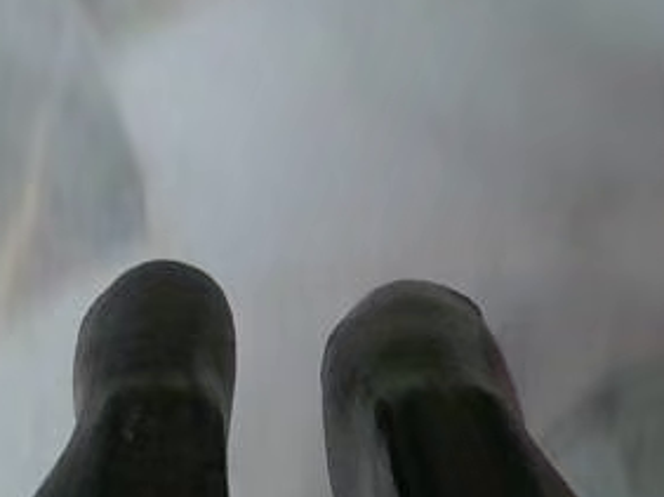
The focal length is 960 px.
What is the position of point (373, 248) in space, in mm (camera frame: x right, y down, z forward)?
(23, 0, 599)

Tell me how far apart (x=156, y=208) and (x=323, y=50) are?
0.498ft

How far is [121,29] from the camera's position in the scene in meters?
0.626

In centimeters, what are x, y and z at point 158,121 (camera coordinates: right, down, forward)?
(-11.1, -8.1, 60.9)

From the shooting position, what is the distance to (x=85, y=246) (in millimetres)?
581

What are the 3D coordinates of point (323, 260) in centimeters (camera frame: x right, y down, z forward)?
(-0.7, 0.7, 59.3)

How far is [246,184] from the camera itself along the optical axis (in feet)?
1.976

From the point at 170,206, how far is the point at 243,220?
0.152 ft

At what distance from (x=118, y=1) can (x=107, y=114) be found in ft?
0.267

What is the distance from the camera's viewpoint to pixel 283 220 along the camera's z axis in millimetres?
598

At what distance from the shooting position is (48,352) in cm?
56.0

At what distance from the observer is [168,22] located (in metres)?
0.630

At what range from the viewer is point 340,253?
59.5 cm

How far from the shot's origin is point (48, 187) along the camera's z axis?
589mm

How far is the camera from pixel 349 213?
0.604m
